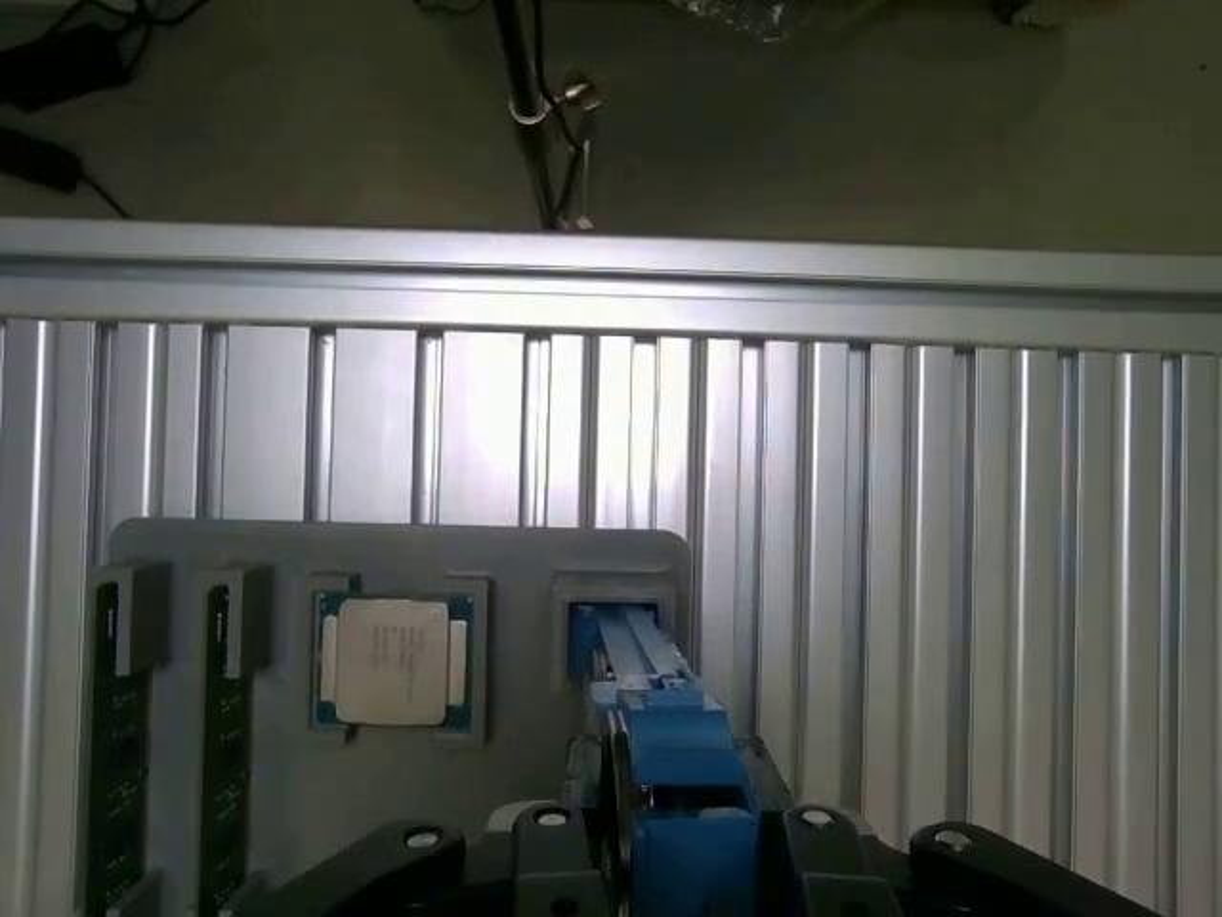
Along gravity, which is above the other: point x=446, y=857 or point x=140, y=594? point x=446, y=857
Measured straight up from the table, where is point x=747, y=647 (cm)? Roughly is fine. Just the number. 0
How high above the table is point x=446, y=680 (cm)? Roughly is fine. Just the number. 2
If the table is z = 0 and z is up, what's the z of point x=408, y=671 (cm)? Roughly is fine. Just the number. 2
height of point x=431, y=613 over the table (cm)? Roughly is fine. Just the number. 2
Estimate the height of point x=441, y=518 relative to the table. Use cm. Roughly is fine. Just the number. 0
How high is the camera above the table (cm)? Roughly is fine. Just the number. 28
